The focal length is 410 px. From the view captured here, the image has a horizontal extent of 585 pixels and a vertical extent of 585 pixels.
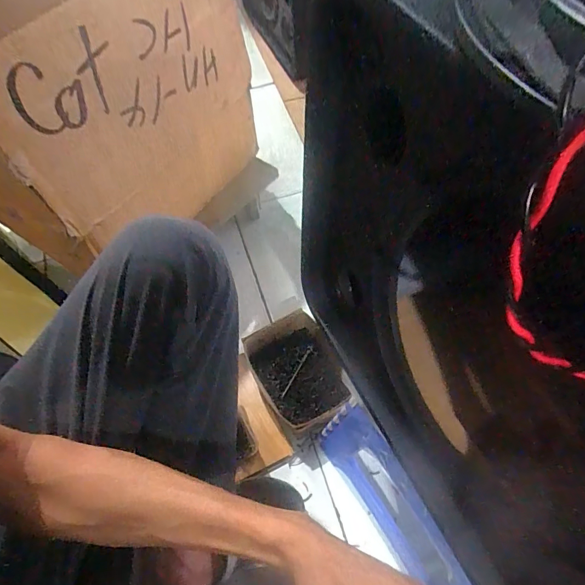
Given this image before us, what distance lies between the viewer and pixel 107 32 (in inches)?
21.82

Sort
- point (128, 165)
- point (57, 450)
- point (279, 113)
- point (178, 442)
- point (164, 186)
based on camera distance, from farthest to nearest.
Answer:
1. point (279, 113)
2. point (164, 186)
3. point (128, 165)
4. point (178, 442)
5. point (57, 450)

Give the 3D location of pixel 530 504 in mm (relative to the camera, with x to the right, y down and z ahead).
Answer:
(174, 154, 271)

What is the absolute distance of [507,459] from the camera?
288 mm

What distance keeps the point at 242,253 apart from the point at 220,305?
0.469 meters

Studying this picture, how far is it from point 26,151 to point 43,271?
471 mm

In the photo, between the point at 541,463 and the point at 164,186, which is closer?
the point at 541,463

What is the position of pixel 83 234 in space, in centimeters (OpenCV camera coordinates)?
(-29.7, -7.5, 60.8)

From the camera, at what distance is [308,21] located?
120.8 centimetres

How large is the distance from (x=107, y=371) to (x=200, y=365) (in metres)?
0.086

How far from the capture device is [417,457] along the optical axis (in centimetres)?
31.0

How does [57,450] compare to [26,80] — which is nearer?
[57,450]

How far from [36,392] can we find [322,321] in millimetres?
268

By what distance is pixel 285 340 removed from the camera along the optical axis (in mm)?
714

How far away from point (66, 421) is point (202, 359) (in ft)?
0.441

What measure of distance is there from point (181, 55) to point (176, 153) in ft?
0.421

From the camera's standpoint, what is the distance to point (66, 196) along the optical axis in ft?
1.870

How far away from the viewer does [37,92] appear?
1.677 feet

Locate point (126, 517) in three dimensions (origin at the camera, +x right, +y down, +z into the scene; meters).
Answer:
(-0.126, 0.170, 0.284)

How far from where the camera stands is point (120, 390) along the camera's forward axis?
37.8 cm

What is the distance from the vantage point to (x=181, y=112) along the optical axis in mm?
685

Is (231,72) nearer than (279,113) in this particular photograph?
Yes

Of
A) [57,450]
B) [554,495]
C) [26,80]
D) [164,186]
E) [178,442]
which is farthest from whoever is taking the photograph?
[164,186]
